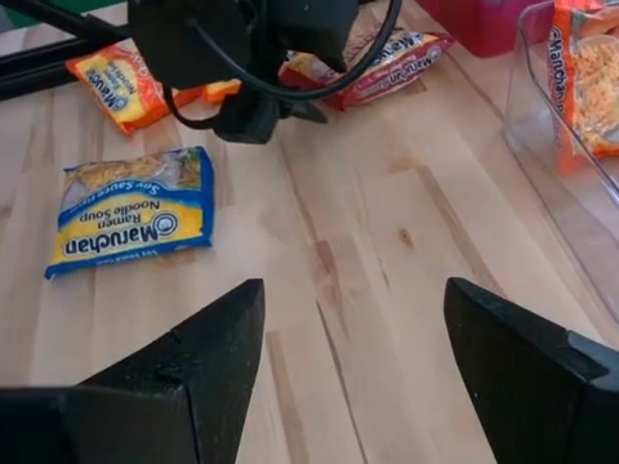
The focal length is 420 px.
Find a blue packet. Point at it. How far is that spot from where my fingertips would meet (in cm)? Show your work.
Where the fingertips would meet: pixel (365, 302), depth ≈ 10.9 cm
Blue packet: pixel (136, 212), depth ≈ 34.8 cm
Ahead = object depth - fingertip depth = 34.8 - 10.9 = 23.9 cm
Right of the fingertips ≈ -16.7 cm
Down from the fingertips ≈ -3.4 cm
Straight-line distance = √(ahead² + right² + down²) = √(23.9² + (-16.7)² + (-3.4)²) = 29.4 cm
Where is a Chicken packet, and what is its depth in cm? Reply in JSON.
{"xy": [618, 71], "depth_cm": 32.8}
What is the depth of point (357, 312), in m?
0.309
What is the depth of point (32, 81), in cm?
52.5
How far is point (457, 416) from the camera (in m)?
0.261
